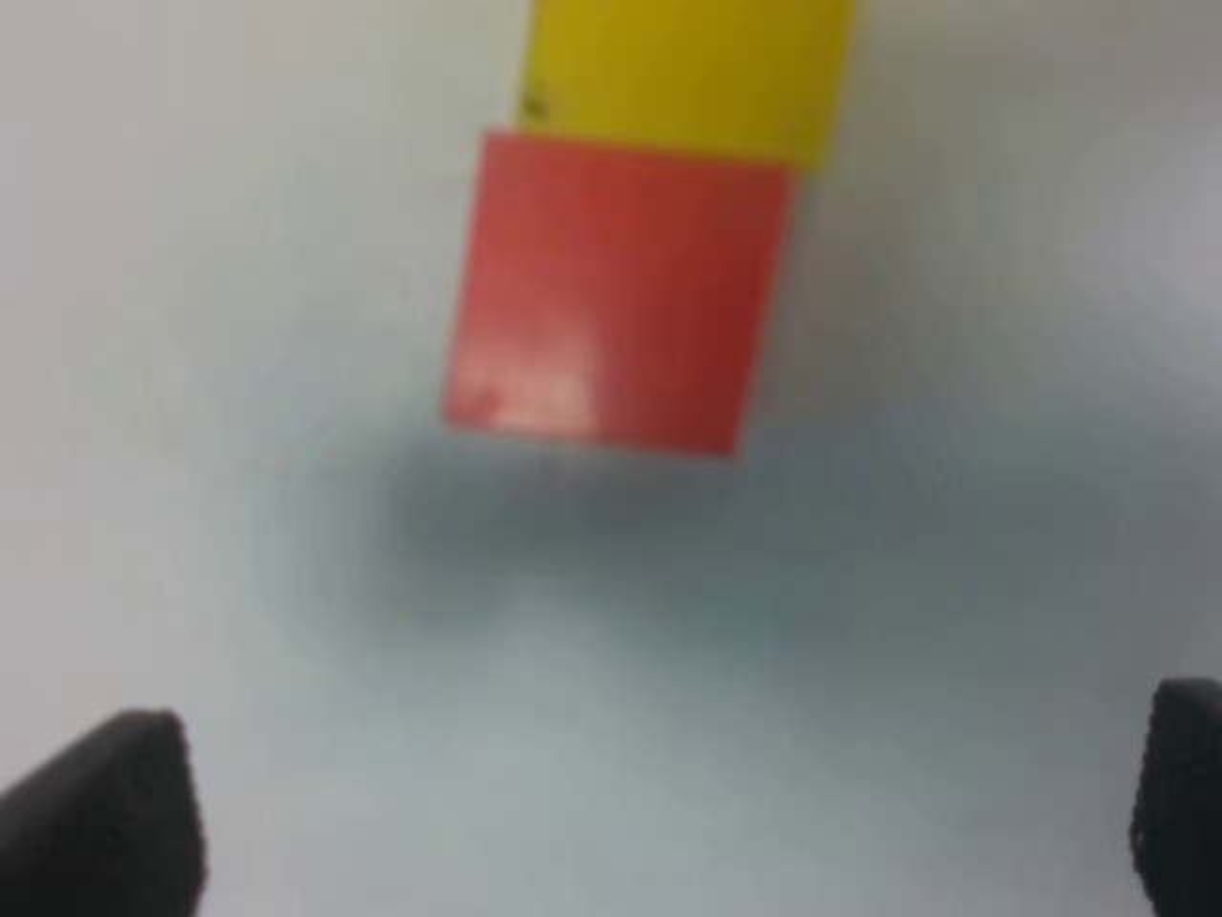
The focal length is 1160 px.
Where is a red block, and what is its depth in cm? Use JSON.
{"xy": [621, 268], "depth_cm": 14.8}
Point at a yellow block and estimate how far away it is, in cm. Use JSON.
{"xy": [722, 77], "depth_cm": 14.2}
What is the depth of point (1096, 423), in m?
0.185
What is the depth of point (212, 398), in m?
0.191
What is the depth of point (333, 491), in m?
0.192
